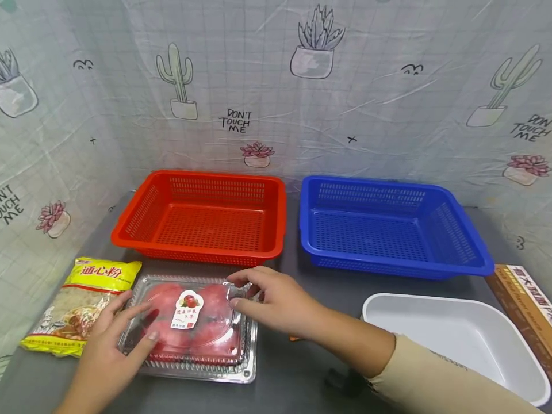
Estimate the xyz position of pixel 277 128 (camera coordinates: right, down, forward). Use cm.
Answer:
(0.2, -19.8, 62.0)

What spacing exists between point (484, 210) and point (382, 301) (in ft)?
1.73

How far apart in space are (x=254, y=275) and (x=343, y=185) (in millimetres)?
420

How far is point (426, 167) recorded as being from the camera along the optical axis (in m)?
0.71

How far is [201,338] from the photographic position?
40.1cm

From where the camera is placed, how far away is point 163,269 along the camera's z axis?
23.29 inches

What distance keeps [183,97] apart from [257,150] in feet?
0.70

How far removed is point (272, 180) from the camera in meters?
0.67

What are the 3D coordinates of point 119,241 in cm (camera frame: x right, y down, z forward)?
(-31.6, 7.6, 51.4)

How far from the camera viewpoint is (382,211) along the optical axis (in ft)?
2.50

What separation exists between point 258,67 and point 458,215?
1.777 feet

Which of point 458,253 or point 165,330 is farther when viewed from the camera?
point 458,253

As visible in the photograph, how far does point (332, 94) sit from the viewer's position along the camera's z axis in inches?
22.06

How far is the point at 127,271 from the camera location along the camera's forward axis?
21.09 inches

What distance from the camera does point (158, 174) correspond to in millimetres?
681

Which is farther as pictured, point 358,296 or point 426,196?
point 426,196

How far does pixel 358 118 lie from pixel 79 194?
0.63 m

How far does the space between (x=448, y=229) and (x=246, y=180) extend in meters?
0.47

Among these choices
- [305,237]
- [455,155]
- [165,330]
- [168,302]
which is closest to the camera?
[165,330]

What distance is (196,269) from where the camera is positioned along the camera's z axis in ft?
1.97

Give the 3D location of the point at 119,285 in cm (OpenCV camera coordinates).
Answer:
(-31.1, 17.3, 50.6)

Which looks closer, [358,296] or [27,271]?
[27,271]

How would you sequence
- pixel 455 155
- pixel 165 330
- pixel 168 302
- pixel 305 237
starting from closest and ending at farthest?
pixel 165 330 → pixel 168 302 → pixel 305 237 → pixel 455 155
